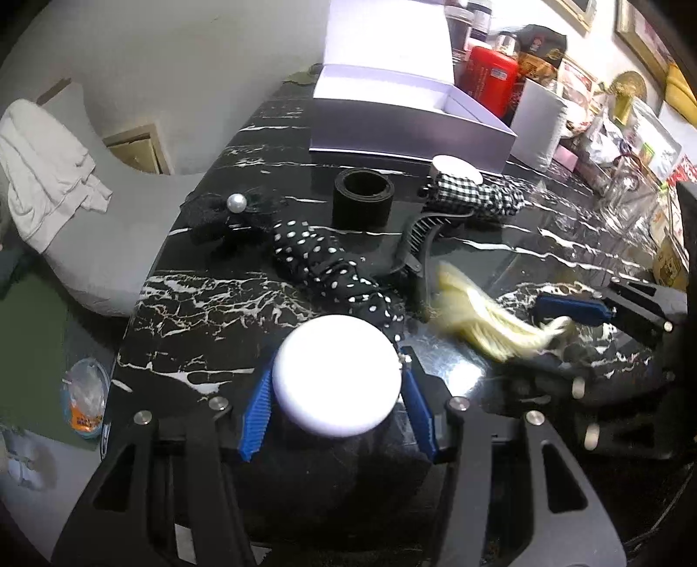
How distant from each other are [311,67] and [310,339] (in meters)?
0.662

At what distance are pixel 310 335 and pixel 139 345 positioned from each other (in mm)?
111

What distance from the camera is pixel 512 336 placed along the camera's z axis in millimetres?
122

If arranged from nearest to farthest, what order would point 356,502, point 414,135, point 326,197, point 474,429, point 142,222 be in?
point 474,429, point 356,502, point 326,197, point 414,135, point 142,222

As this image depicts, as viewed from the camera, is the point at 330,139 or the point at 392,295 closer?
the point at 392,295

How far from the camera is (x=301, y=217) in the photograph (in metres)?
0.188

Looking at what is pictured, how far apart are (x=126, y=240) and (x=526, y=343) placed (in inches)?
29.99

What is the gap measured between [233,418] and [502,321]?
5.34 inches

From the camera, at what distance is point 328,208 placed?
0.196m

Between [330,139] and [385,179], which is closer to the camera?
[385,179]

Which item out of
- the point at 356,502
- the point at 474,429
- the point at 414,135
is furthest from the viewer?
the point at 414,135

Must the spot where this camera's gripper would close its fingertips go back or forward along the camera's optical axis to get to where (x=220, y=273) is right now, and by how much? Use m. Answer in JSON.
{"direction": "forward", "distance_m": 0.025}

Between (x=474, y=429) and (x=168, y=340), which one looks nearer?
(x=474, y=429)

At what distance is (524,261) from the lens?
180 mm

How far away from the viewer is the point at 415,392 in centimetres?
8.5

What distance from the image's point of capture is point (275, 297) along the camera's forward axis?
0.148 m

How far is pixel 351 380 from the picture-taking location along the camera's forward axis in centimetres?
8.9

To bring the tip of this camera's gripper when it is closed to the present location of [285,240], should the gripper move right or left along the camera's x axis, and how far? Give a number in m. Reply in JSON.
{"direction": "left", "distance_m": 0.030}

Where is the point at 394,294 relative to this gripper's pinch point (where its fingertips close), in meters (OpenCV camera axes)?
(0.029, -0.027, 0.009)

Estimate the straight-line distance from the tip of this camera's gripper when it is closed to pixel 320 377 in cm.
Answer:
4.3

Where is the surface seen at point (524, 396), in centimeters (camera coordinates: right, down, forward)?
(10.8, 6.8, 11.8)

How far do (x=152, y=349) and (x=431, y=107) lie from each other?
19.77 inches

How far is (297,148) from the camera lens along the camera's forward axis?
0.825 ft

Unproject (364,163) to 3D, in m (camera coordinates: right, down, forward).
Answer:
(0.023, -0.110, 0.238)

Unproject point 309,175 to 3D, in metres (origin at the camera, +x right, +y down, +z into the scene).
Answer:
(-0.026, -0.091, 0.221)

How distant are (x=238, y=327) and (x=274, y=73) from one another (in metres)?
0.681

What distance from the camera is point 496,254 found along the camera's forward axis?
0.597ft
